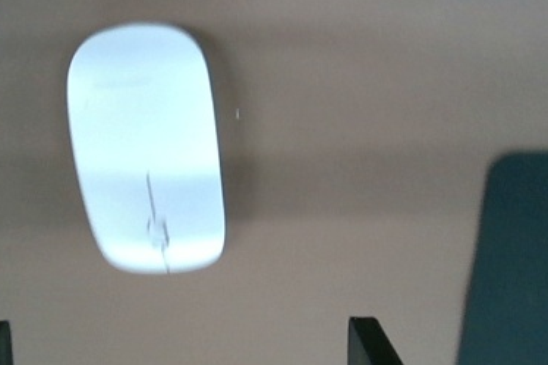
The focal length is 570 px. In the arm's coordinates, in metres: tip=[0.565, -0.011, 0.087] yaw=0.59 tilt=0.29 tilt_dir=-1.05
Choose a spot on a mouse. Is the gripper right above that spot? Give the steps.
Mouse: at (141, 97)
Going straight down, the gripper lands at: (196, 196)
Offset right in the image ~ -0.021 m
Offset up in the image ~ 0.043 m
Image right, in the arm's axes = (cos(yaw), sin(yaw)) = (cos(0.59), sin(0.59)) = (0.831, 0.556)
Image up, in the arm's axes = (-sin(yaw), cos(yaw)) = (-0.556, 0.831)
Move = offset right * image right + offset up * image up = -0.021 * (0.831, 0.556) + 0.043 * (-0.556, 0.831) = (-0.041, 0.024) m
New position = tip + move = (0.565, -0.011) + (-0.041, 0.024) = (0.524, 0.013) m
Distance to move = sqrt((-0.041)**2 + 0.024**2) = 0.048 m
Lined up (within 0.02 m)? 0.048 >= 0.02, so no
